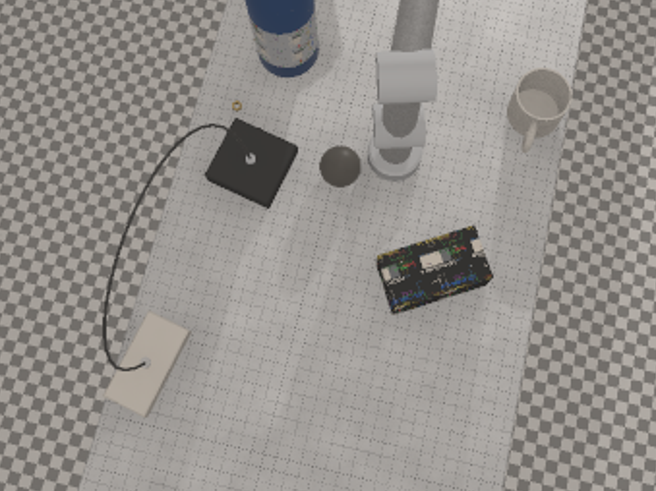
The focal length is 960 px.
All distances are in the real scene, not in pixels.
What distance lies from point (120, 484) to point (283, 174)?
1.438 feet

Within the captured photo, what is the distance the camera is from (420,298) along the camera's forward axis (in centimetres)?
121.8

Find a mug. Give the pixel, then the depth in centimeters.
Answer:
(538, 99), 133.3 centimeters

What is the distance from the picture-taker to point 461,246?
122.9cm

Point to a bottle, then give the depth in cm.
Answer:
(281, 6), 112.3 cm

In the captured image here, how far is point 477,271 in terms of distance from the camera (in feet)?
4.01

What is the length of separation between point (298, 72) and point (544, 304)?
2.669ft

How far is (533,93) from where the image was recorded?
1.33m

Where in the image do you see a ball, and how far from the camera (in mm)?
[339,167], 1268 mm

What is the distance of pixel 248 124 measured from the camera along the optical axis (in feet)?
4.28

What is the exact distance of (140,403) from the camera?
1249 mm

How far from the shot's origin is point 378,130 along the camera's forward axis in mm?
1166

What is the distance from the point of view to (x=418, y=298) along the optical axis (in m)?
1.22

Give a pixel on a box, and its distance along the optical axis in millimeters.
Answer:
(434, 269), 1224 millimeters

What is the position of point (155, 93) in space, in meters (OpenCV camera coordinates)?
(-0.362, -0.319, 2.006)

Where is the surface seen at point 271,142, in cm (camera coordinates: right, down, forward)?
(-7.6, -14.1, 129.9)
